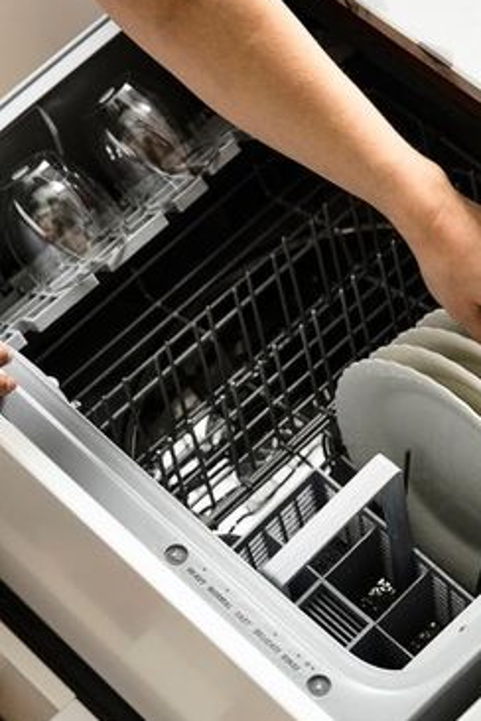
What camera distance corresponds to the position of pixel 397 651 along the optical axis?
108 cm

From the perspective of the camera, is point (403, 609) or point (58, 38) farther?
point (58, 38)

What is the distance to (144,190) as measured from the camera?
124 cm

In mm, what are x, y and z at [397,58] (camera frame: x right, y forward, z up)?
(104, 1178, 201)

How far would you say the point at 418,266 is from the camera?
1.21 metres

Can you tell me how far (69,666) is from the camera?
4.35 feet

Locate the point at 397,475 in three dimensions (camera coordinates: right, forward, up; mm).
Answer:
(92, 1022, -68)

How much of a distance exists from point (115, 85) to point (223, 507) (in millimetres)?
307

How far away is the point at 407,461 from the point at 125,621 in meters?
0.21

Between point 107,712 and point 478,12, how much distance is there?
1.87ft

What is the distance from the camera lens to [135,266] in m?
1.24

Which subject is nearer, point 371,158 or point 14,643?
point 371,158

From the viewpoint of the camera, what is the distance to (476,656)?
960 mm

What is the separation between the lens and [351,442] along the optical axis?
1.19 meters

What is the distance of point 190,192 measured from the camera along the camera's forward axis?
122cm

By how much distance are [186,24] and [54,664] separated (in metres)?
0.52

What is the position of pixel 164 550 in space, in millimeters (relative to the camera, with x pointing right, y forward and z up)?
(-45, 1018, -112)

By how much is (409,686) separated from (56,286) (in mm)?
410

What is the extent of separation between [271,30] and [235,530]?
0.33m

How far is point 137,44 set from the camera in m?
1.19
